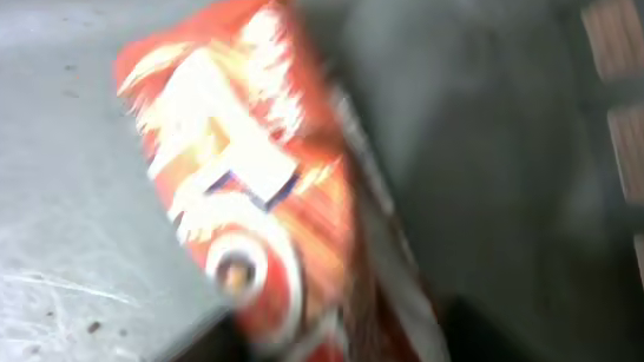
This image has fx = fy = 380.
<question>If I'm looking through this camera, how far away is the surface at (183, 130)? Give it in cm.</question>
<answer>7.5 cm.</answer>
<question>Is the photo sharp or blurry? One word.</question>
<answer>Blurry</answer>
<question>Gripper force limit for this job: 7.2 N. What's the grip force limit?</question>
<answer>7.2 N</answer>
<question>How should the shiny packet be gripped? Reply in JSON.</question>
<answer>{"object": "shiny packet", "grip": "pinch across its narrower width", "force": "gentle", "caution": "avoid crushing or tearing the wrapper"}</answer>
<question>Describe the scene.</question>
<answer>A shiny orange-red packet with white and yellow printed graphics lies on a scuffed grey surface. The right side is dark and blurry, with a few brownish patches near the edge. The whole image is soft and out of focus.</answer>
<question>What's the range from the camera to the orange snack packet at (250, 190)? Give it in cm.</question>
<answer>7.0 cm.</answer>
